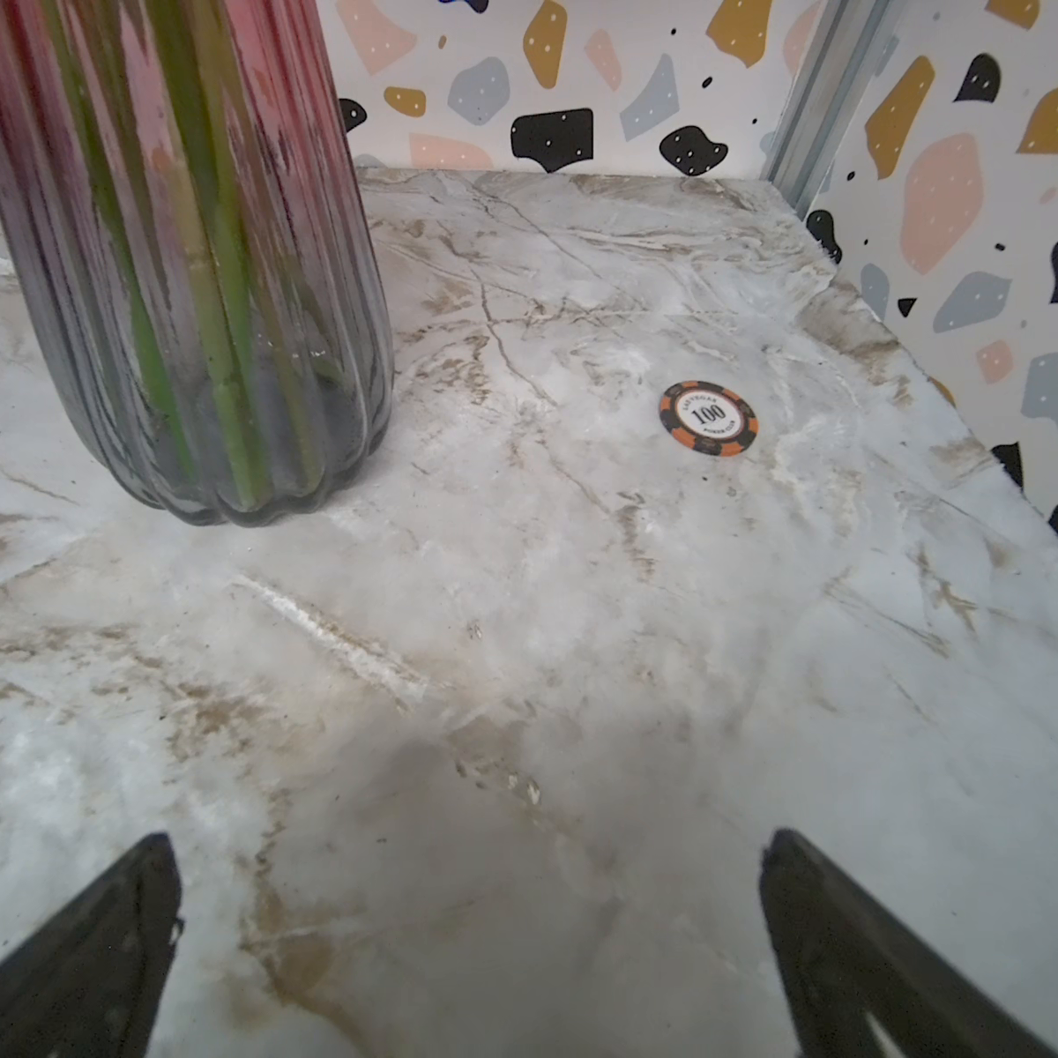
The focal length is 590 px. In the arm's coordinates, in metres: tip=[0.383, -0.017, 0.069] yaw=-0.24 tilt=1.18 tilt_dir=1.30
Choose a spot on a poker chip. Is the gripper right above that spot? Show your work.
Poker chip: at (706, 418)
Where the gripper would land: (460, 926)
Gap right in the image ~ 0.097 m
Gap up in the image ~ 0.167 m
Image right, in the arm's axes = (cos(yaw), sin(yaw)) = (cos(-0.24), sin(-0.24)) = (0.971, -0.238)
Image up, in the arm's axes = (-sin(yaw), cos(yaw)) = (0.238, 0.971)
Move = gap right * image right + gap up * image up = 0.097 * (0.971, -0.238) + 0.167 * (0.238, 0.971) = (0.134, 0.139) m
New position = tip + move = (0.383, -0.017) + (0.134, 0.139) = (0.517, 0.122) m
Distance to move = sqrt(0.134**2 + 0.139**2) = 0.193 m
Lined up (within 0.02 m)? 0.193 >= 0.02, so no
